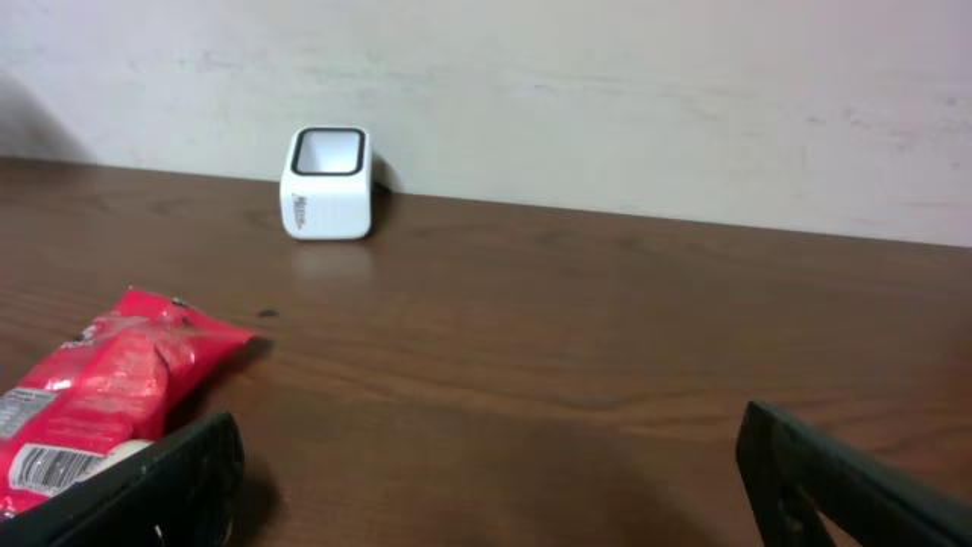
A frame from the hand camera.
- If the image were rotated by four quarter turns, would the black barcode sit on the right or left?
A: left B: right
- A
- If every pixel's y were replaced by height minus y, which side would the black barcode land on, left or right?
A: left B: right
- A
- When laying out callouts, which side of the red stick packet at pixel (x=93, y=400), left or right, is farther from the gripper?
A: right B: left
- B
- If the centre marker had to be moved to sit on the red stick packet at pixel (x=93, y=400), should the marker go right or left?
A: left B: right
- A
